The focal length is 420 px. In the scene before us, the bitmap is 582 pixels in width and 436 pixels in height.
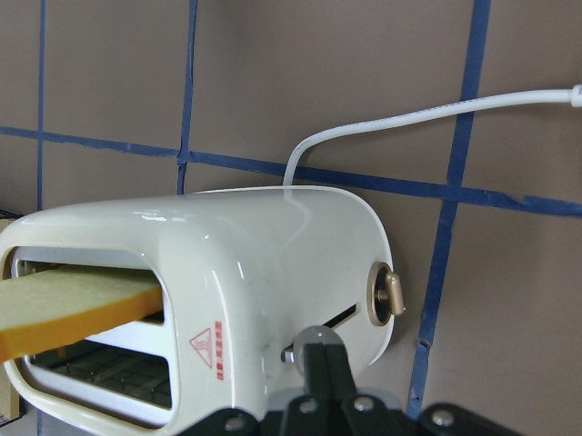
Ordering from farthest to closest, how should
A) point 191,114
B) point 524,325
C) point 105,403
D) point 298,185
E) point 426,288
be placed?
point 191,114 → point 298,185 → point 426,288 → point 524,325 → point 105,403

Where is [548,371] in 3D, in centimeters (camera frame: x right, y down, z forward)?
(15.5, 9.3, 25.5)

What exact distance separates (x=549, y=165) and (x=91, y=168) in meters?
0.44

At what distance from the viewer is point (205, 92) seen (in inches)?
14.80

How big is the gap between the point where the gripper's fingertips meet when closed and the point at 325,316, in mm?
47

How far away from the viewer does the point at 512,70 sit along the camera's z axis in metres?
0.25

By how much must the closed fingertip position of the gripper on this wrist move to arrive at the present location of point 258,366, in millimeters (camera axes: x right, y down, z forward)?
(-25, 2, 8)

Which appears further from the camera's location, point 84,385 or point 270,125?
point 270,125

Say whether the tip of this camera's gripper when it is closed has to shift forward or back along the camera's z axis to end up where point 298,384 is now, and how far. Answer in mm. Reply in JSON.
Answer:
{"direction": "forward", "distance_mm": 21}

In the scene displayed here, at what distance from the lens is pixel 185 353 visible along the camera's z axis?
184 mm

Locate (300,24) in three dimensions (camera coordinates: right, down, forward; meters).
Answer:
(0.006, -0.147, 0.322)

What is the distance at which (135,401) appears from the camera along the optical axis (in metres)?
0.21

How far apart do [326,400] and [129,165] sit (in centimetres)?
38.0

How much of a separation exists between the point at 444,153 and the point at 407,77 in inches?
2.26

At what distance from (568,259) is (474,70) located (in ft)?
0.41

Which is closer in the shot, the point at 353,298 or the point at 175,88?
the point at 353,298

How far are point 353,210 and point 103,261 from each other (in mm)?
148

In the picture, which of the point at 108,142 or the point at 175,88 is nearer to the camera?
the point at 175,88

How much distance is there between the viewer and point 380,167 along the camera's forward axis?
29.9 centimetres

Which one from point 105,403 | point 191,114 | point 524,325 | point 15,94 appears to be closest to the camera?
point 105,403

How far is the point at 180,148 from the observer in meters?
0.40

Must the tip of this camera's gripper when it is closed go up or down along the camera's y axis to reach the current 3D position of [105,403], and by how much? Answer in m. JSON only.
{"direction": "down", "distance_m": 0.043}

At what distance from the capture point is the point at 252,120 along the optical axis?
35.2 cm

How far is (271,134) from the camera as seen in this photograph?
0.34m

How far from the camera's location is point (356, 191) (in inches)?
12.18

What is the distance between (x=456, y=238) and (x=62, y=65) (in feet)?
1.52

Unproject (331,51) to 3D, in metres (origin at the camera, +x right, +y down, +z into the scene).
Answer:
(0.028, -0.123, 0.311)
